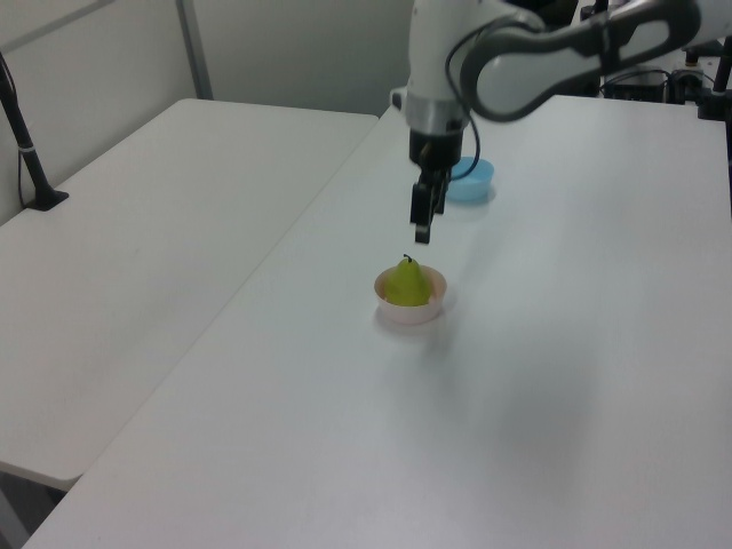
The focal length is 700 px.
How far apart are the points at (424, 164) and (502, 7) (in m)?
0.223
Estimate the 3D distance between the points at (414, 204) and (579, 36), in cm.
31.0
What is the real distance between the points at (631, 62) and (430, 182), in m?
0.307
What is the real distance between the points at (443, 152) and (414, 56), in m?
0.135
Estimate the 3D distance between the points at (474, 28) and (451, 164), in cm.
18.4
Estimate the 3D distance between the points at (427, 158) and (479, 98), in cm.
16.6
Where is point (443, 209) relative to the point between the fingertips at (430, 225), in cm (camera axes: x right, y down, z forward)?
2.2, -2.7, 2.8
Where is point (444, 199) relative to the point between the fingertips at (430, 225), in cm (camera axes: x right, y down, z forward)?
2.3, -4.2, 1.8
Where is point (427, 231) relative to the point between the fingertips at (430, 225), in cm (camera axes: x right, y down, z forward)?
-1.0, 1.2, -5.3
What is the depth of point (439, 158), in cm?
95.4
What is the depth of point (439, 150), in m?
0.947
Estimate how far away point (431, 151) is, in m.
0.950
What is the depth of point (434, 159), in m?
0.956
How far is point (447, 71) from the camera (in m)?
0.880
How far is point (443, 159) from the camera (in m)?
0.955
